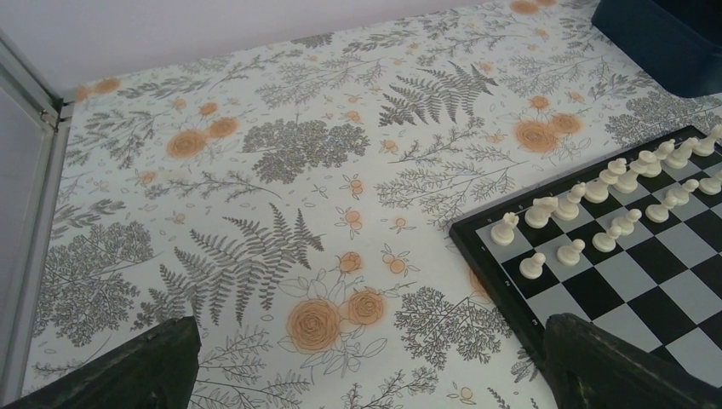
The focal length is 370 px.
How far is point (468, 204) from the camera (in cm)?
33.3
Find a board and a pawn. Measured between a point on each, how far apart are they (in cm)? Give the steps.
Board: pixel (643, 289), depth ≈ 26.7 cm
Pawn: pixel (567, 253), depth ≈ 28.2 cm
Gap in the image plane ≈ 5.4 cm
Depth gap = 28.2 − 26.7 = 1.5 cm
Straight-line distance = √(gap in the image plane² + depth gap²) = √(5.4² + 1.5²) = 5.6 cm
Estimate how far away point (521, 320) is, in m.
0.261
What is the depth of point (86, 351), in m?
0.265
